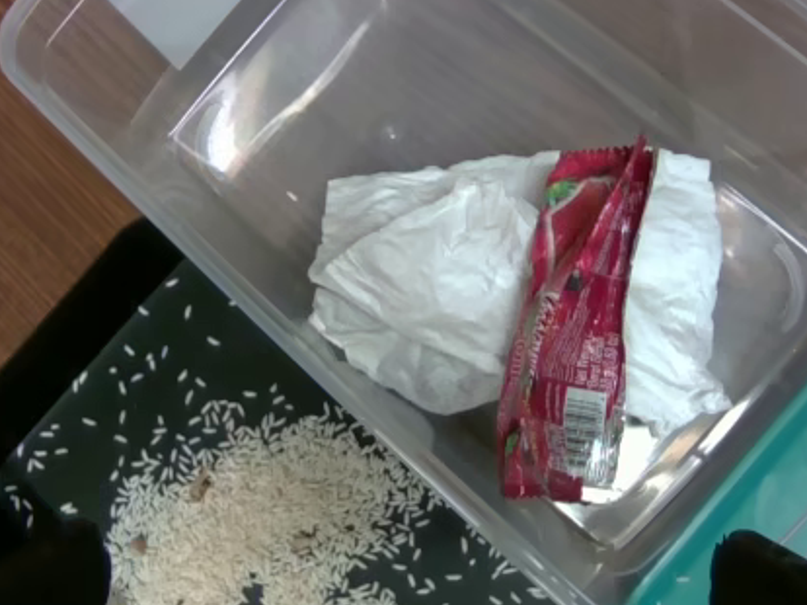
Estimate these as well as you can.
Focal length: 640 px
**In this wrist-cam shot, is the red wrapper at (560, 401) on the left or the right side of the fingers?**
right

**How far must the jaws travel forward to reach the level of the red wrapper? Answer in inches.**
5.2

